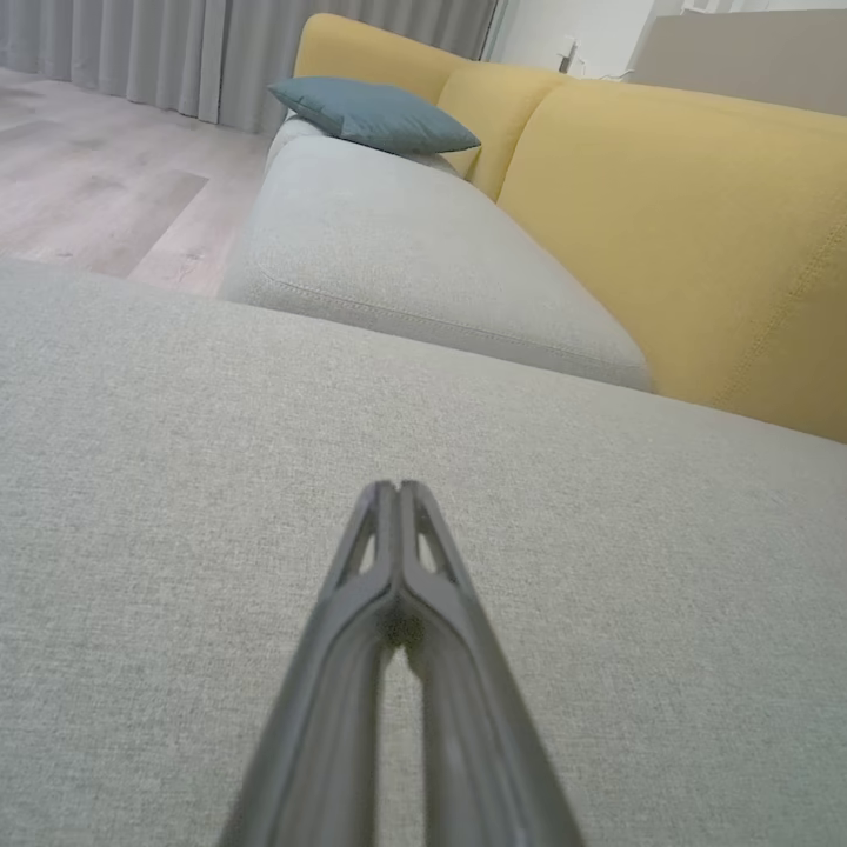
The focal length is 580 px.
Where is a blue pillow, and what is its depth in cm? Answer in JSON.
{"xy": [364, 113], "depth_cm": 155.9}
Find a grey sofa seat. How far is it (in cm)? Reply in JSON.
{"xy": [8, 468], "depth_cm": 24.1}
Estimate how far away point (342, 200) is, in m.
0.865
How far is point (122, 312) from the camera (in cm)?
39.0
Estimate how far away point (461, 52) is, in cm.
327.2
